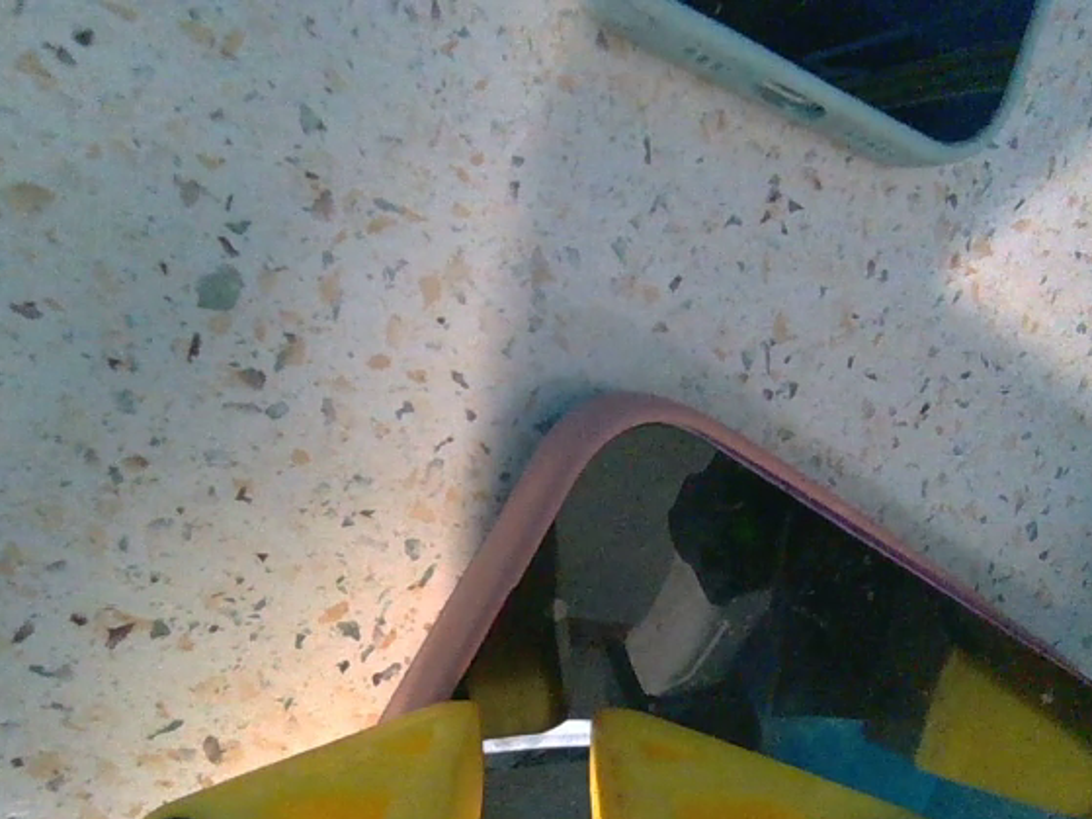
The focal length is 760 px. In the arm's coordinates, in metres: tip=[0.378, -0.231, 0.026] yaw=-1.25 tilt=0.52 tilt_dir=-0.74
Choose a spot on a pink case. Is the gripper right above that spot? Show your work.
Pink case: at (485, 587)
Spot straight below the gripper: (516, 726)
Offset right in the picture ≈ -0.004 m
Offset up in the picture ≈ 0.019 m
Picture right, in the arm's axes = (cos(yaw), sin(yaw)) = (cos(-1.25), sin(-1.25)) = (0.315, -0.949)
Picture up, in the arm's axes = (-sin(yaw), cos(yaw)) = (0.949, 0.315)
Move = offset right × picture right + offset up × picture up = -0.004 × (0.315, -0.949) + 0.019 × (0.949, 0.315) = (0.017, 0.010) m
Goal = tip + move = (0.378, -0.231) + (0.017, 0.010) = (0.395, -0.221) m
Distance to move = √(0.017² + 0.010²) = 0.01972 m
Lined up (within 0.02 m)? 0.01972 < 0.02, so yes
